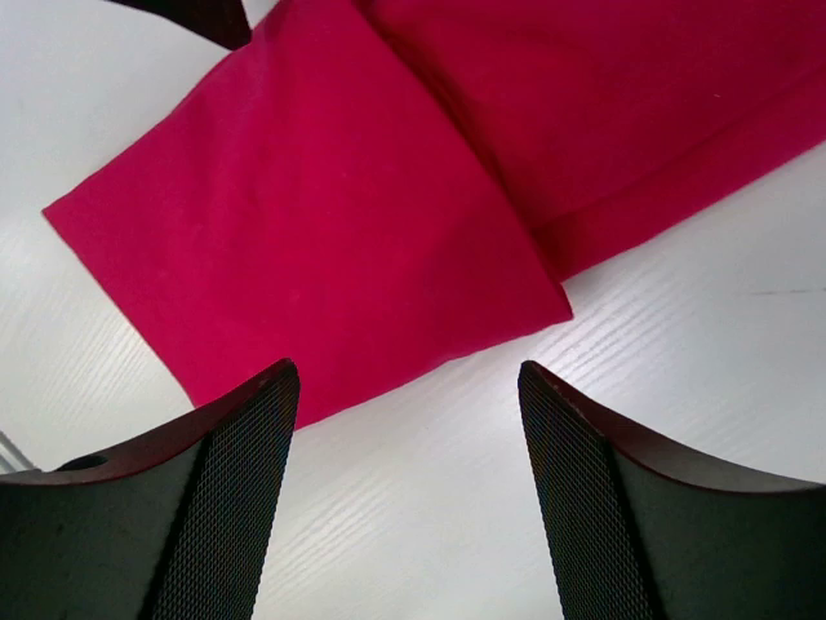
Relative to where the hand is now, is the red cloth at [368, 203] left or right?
Left
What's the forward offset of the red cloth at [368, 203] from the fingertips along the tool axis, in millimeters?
Roughly 88 millimeters
